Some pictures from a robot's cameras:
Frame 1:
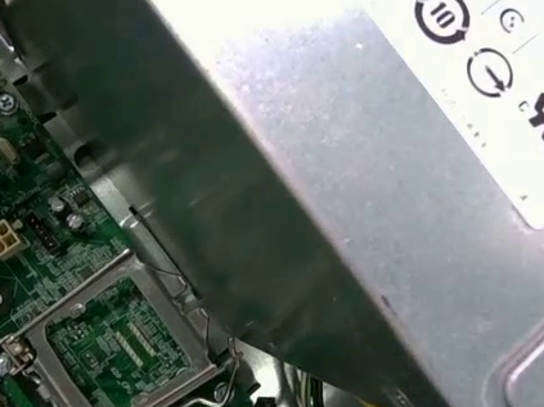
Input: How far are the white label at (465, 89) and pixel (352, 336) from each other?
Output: 32mm
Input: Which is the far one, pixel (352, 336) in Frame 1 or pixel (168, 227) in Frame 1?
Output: Pixel (168, 227) in Frame 1
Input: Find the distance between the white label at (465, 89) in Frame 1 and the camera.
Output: 59mm
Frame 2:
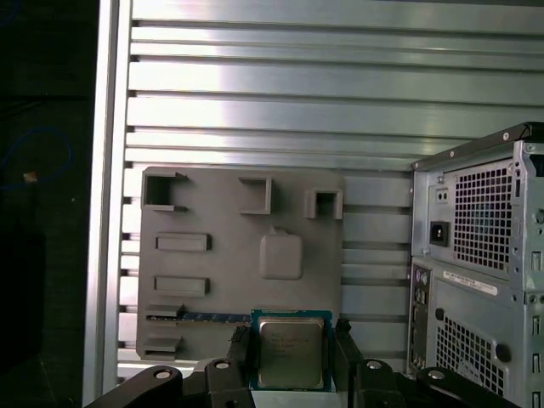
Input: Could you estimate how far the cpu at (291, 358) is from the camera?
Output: 150mm
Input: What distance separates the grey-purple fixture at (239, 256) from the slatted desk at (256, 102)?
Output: 171mm
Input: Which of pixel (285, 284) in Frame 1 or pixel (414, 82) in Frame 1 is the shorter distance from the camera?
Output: Pixel (414, 82) in Frame 1
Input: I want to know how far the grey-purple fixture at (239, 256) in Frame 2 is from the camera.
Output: 364mm
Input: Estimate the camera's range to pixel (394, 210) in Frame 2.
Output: 372mm
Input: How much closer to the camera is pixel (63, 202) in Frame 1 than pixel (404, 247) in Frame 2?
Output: 203mm
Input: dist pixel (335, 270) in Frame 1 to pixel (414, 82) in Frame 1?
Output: 22mm
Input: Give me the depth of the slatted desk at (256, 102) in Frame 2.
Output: 375mm
